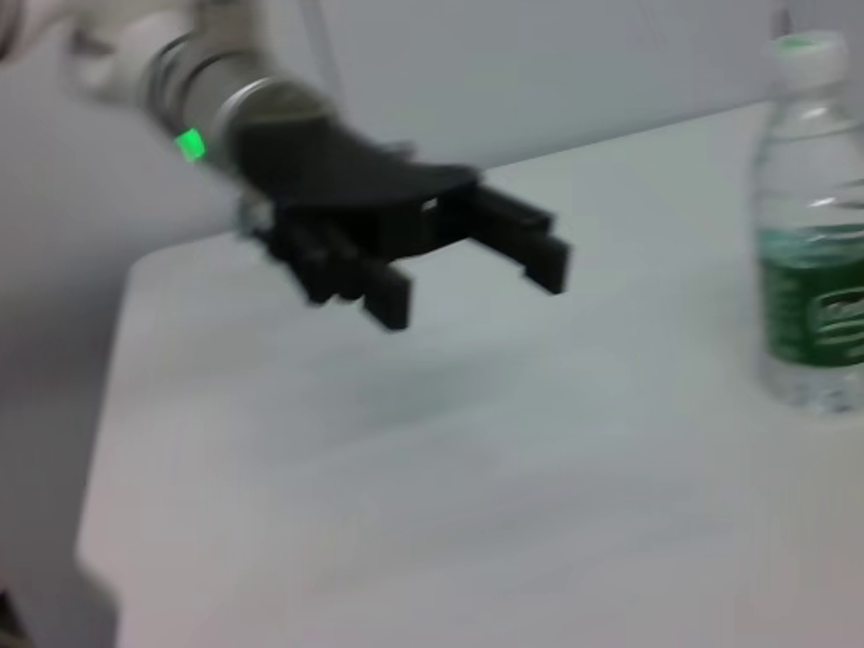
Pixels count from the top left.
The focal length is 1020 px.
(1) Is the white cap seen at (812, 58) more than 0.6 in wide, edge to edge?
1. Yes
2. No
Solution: 1.
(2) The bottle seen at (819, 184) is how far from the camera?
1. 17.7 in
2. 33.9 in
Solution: 1.
